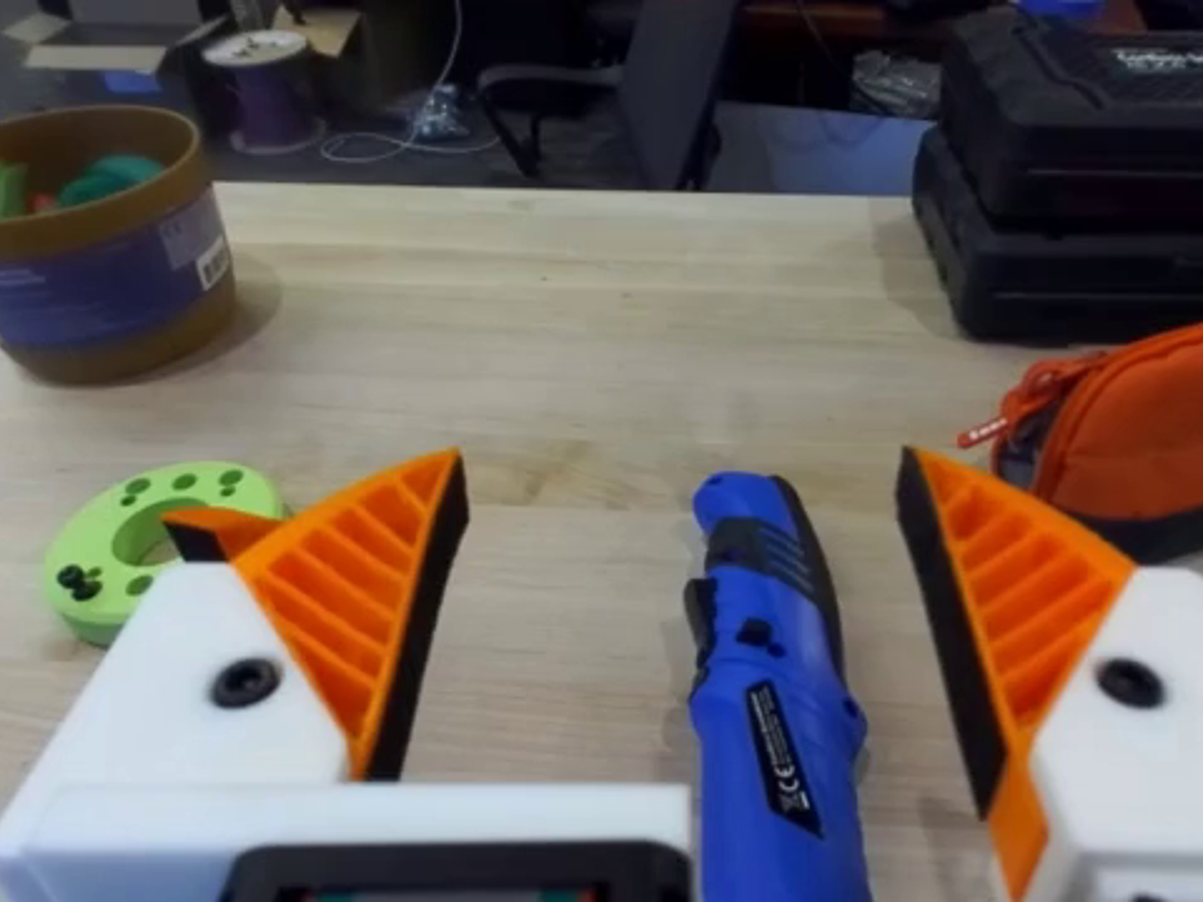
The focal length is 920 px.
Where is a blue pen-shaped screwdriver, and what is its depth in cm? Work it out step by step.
Pixel: (760, 662)
Edge pixels: (691, 690), (846, 684)
Apparent size = √((846 - 691)² + (690 - 684)²) = 155 px
Physical size ≈ 5.0 cm
Distance = focal length · physical size / apparent size = 920 · 5.0 / 155 = 29.7 cm
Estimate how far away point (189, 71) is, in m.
2.819
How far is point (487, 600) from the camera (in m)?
0.364
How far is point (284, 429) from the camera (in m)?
0.445
